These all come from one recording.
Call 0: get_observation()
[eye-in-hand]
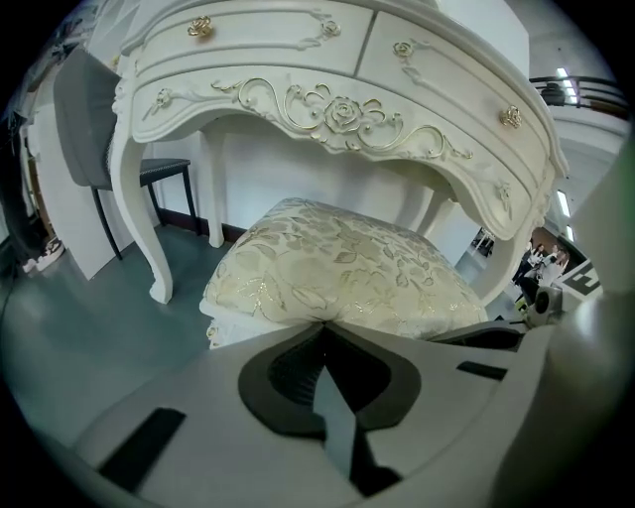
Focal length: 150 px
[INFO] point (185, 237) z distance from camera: 68 cm
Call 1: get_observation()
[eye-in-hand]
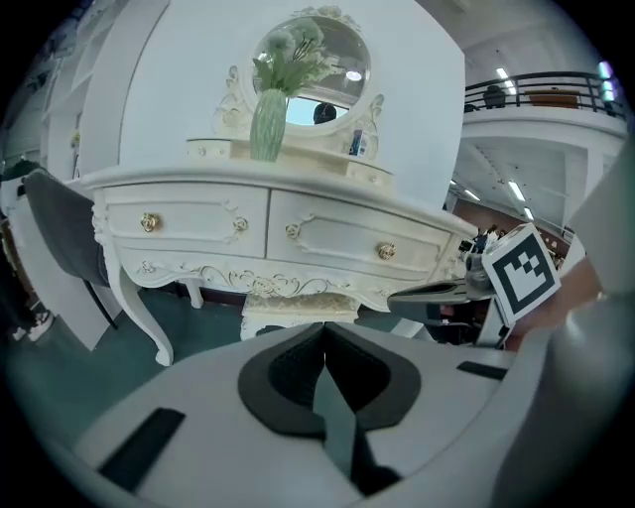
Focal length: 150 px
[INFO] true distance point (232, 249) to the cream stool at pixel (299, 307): 26 cm
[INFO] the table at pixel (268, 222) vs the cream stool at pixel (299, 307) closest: the table
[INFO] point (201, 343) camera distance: 58 cm
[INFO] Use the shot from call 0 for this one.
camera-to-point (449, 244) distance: 68 cm
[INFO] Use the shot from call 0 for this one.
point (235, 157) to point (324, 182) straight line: 39 cm
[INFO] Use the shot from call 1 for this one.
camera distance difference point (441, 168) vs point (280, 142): 40 cm
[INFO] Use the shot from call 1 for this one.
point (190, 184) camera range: 18 cm
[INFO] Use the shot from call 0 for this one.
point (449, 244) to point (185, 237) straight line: 147 cm
